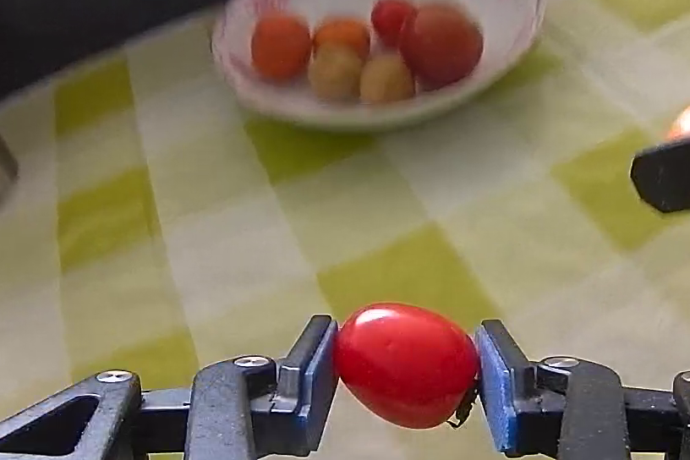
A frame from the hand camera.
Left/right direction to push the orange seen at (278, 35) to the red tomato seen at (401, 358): right.
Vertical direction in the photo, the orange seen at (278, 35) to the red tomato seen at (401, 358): down.
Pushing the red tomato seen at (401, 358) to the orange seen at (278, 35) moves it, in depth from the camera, farther
